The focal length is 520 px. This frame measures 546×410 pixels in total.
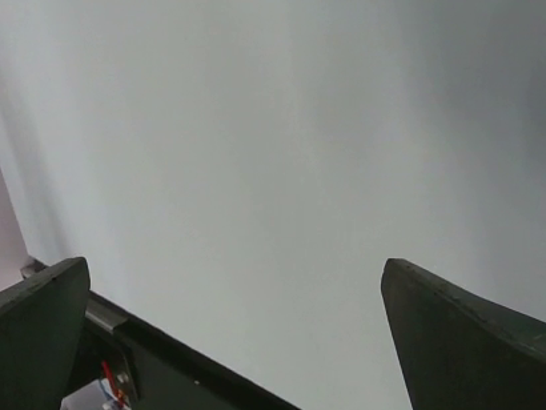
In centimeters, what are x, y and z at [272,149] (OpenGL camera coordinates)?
(0.0, 3.1, -30.4)

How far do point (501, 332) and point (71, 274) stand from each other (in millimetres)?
100

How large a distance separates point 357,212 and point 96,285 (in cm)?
43.3

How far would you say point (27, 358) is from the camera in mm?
107

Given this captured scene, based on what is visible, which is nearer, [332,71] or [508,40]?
[508,40]

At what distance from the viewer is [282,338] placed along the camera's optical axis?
365 millimetres

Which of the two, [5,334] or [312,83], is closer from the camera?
[5,334]

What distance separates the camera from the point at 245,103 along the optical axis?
30.7cm

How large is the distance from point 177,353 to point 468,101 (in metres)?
0.383

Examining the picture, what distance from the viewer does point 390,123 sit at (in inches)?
9.46

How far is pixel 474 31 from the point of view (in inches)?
7.86

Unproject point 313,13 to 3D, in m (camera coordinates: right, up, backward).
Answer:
(0.020, 0.092, -0.250)

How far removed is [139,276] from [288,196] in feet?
0.842

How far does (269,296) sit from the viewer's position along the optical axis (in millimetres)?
357

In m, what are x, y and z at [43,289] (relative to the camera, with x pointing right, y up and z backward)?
(-0.052, -0.020, -0.115)

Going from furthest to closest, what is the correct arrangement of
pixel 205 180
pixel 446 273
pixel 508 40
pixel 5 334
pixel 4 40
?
pixel 4 40, pixel 205 180, pixel 446 273, pixel 508 40, pixel 5 334

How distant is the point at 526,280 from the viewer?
22.1 centimetres

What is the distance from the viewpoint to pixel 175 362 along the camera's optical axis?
1.628ft

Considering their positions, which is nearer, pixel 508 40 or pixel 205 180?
pixel 508 40

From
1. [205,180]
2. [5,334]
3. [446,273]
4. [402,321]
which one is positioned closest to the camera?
[5,334]

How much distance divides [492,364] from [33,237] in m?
0.771

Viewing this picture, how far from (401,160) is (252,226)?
0.424 ft

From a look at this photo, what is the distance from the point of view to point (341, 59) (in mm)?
247
